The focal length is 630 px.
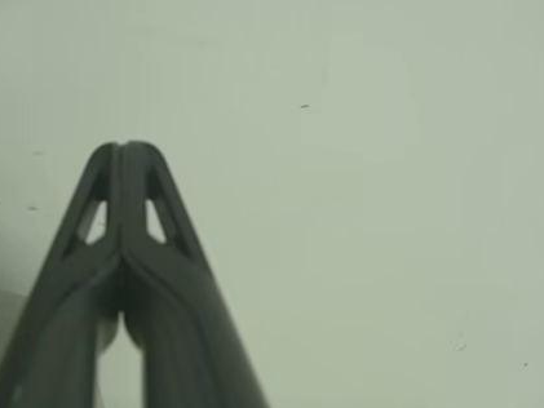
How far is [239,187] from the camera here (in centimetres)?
80.3

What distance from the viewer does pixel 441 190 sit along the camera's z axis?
2.748ft

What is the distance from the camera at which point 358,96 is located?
0.74 meters

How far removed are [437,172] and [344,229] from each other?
0.13 meters

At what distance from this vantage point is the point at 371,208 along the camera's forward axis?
0.85 meters

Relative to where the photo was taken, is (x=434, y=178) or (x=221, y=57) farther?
(x=434, y=178)

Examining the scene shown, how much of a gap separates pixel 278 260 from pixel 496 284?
0.30 metres

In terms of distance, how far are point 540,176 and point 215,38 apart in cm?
43.1

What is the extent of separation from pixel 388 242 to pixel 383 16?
32.0 cm

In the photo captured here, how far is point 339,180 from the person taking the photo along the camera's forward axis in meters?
0.81

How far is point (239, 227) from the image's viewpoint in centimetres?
84.5

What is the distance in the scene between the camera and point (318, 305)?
3.116ft

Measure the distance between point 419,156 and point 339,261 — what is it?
185 millimetres

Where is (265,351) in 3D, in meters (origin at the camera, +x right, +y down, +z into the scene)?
(-0.013, 0.225, 1.004)

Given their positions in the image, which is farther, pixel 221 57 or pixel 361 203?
pixel 361 203

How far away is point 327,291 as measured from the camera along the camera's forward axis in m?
0.93

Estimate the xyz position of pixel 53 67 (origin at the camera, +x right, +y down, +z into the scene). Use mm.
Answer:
(-237, -151, 656)

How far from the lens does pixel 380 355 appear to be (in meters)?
1.03

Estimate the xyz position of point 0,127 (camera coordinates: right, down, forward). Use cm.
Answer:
(-31.7, -8.9, 69.3)

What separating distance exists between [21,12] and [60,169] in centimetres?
21.2
